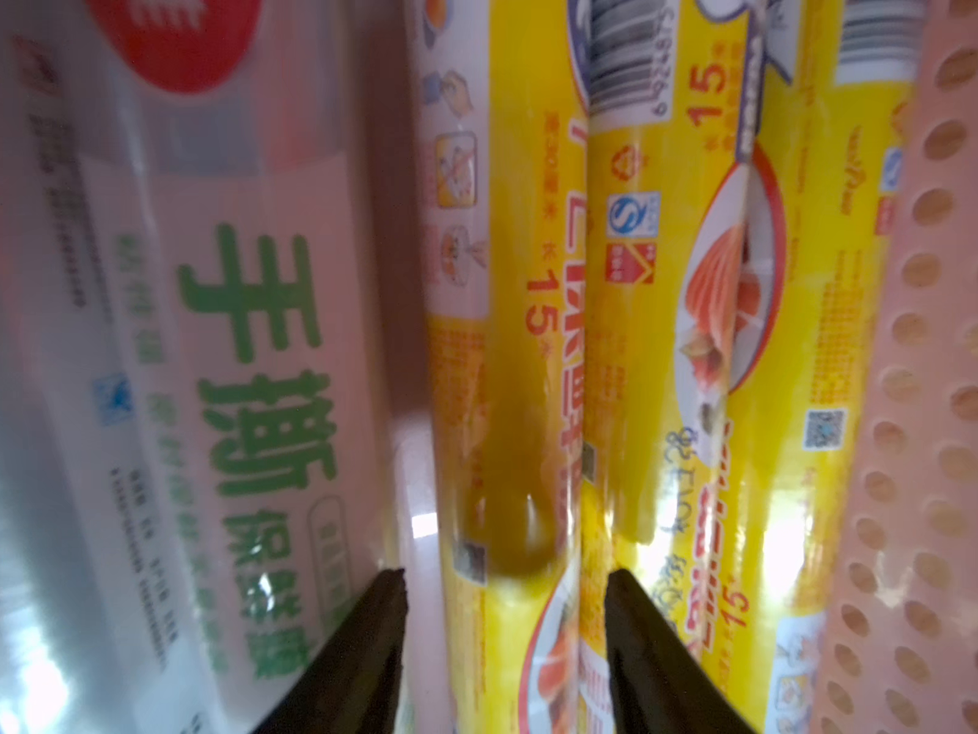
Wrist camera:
Laterally, the pink basket located at (953, 382) lies away from the gripper tips by 0.122 meters right.
The pink basket located at (953, 382) is at a depth of 0.109 meters.
To line the gripper up with the pink basket located at (953, 382) in its own frame, it must move 0.034 meters up.
